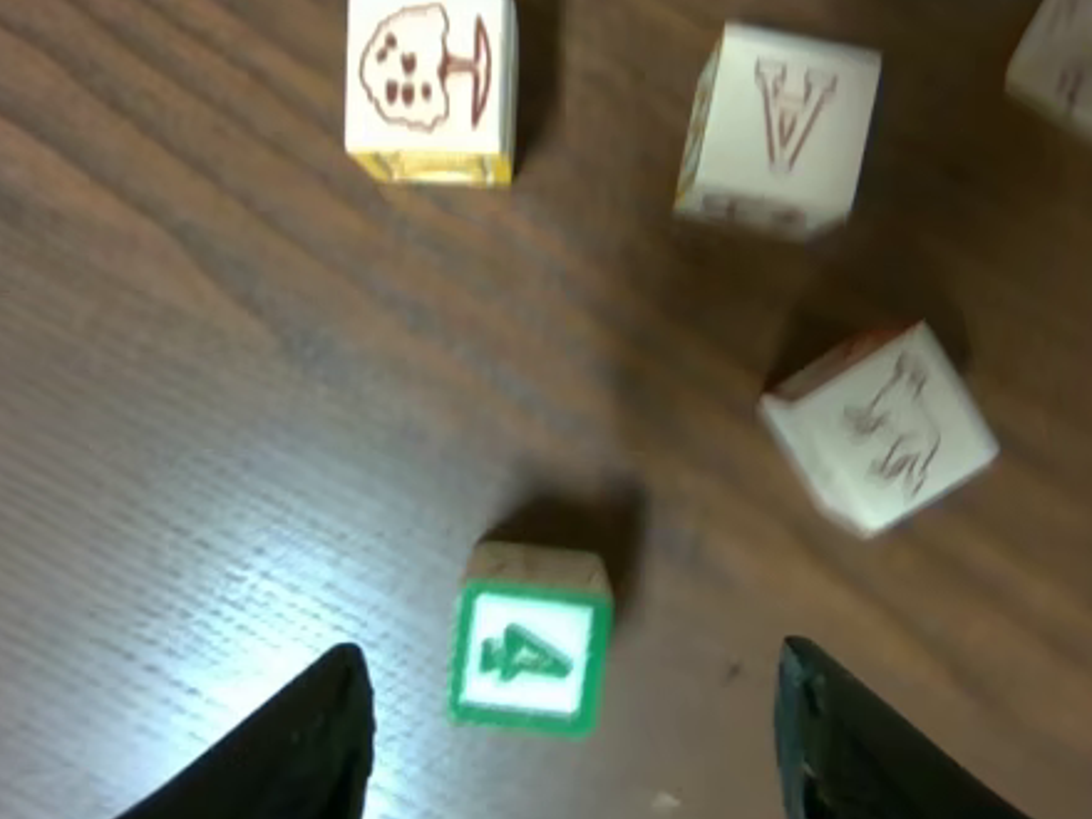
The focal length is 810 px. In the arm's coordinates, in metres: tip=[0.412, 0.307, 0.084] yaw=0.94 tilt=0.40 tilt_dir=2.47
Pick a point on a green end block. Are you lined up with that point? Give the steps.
Green end block: pixel (529, 629)
Where the gripper would land: (553, 588)
Error right in the picture ≈ -0.005 m
Error up in the picture ≈ -0.007 m
Picture right, in the arm's axes = (cos(yaw), sin(yaw)) = (cos(0.94), sin(0.94)) = (0.590, 0.808)
Picture up, in the arm's axes = (-sin(yaw), cos(yaw)) = (-0.808, 0.590)
Move = error right * picture right + error up * picture up = -0.005 * (0.590, 0.808) + (-0.007) * (-0.808, 0.590) = (0.003, -0.008) m
Goal = tip + move = (0.412, 0.307) + (0.003, -0.008) = (0.415, 0.299) m
Length of the move = sqrt(0.003^2 + (-0.008)^2) = 0.009 m
Lined up (within 0.02 m)? 0.009 < 0.02, so yes
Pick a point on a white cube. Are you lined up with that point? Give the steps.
White cube: pixel (430, 33)
Where the gripper would land: (553, 588)
Error right in the picture ≈ -0.023 m
Error up in the picture ≈ 0.103 m
Picture right, in the arm's axes = (cos(yaw), sin(yaw)) = (cos(0.94), sin(0.94)) = (0.590, 0.808)
Picture up, in the arm's axes = (-sin(yaw), cos(yaw)) = (-0.808, 0.590)
Move = error right * picture right + error up * picture up = -0.023 * (0.590, 0.808) + 0.103 * (-0.808, 0.590) = (-0.097, 0.042) m
Goal = tip + move = (0.412, 0.307) + (-0.097, 0.042) = (0.315, 0.349) m
Length of the move = sqrt((-0.097)^2 + 0.042^2) = 0.106 m
Lined up (within 0.02 m)? 0.106 >= 0.02, so no
